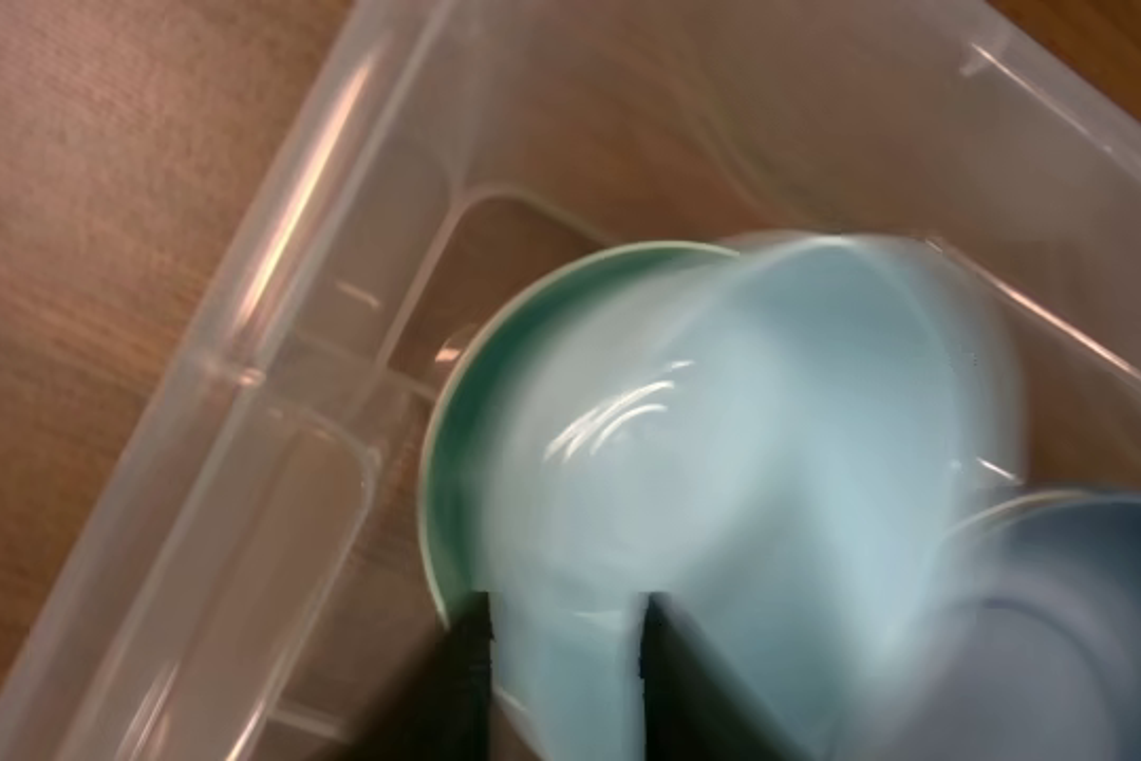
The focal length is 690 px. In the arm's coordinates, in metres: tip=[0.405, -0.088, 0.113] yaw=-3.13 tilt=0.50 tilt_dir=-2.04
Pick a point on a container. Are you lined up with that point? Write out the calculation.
Container: at (525, 134)
Where the gripper would land: (473, 480)
Offset right in the picture ≈ 0.015 m
Offset up in the picture ≈ 0.109 m
Picture right, in the arm's axes = (cos(yaw), sin(yaw)) = (cos(-3.13), sin(-3.13)) = (-1.000, -0.012)
Picture up, in the arm's axes = (-sin(yaw), cos(yaw)) = (0.012, -1.000)
Move = offset right * picture right + offset up * picture up = 0.015 * (-1.000, -0.012) + 0.109 * (0.012, -1.000) = (-0.014, -0.109) m
Goal = tip + move = (0.405, -0.088) + (-0.014, -0.109) = (0.391, -0.197) m
Distance to move = sqrt((-0.014)^2 + (-0.109)^2) = 0.110 m
Lined up (within 0.02 m)? 0.110 >= 0.02, so no
